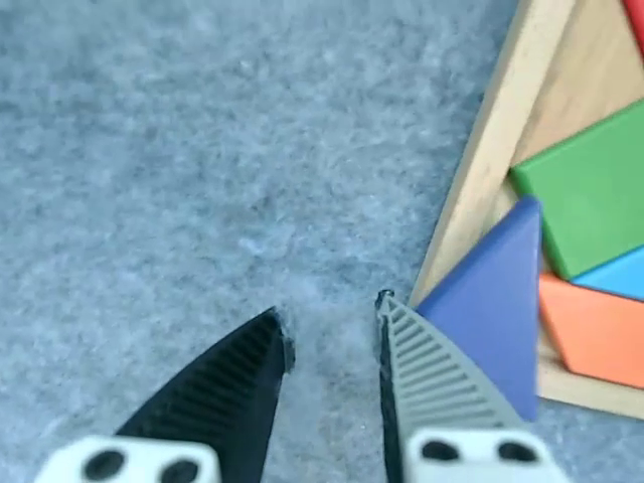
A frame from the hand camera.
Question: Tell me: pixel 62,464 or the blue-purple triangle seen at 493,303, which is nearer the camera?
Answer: Pixel 62,464

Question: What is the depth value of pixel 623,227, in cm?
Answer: 11.3 centimeters

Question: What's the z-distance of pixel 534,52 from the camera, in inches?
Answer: 4.0 inches

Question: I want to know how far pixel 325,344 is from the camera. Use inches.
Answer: 5.5 inches

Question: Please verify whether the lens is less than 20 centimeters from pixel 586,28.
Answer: Yes

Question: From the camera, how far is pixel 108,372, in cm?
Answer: 14.4 centimeters

